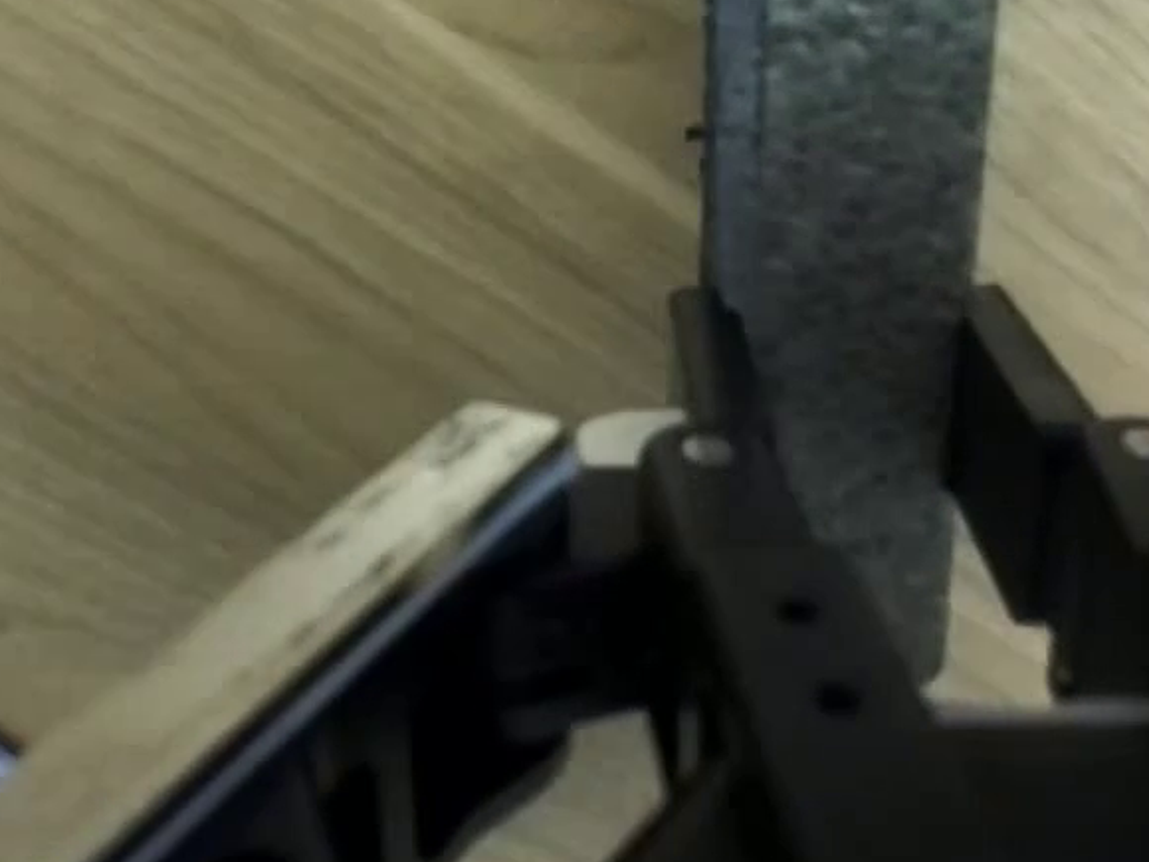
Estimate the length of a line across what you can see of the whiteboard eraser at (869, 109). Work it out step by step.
Physical span ~ 3.1 cm
Edges: (703, 103), (988, 115)
Span in pixels = sqrt((988 - 703)**2 + (115 - 103)**2) = 285 px
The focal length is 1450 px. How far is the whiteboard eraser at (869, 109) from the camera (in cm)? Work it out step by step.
Depth = focal length * physical span / span in pixels = 1450 * 3.1 / 285 = 15.8 cm
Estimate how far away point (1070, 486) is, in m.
0.126
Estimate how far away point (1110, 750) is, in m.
0.093
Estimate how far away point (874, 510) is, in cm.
16.7
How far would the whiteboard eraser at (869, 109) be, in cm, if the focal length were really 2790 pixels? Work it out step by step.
Depth = focal length * physical span / span in pixels = 2790 * 3.1 / 285 = 30.3 cm
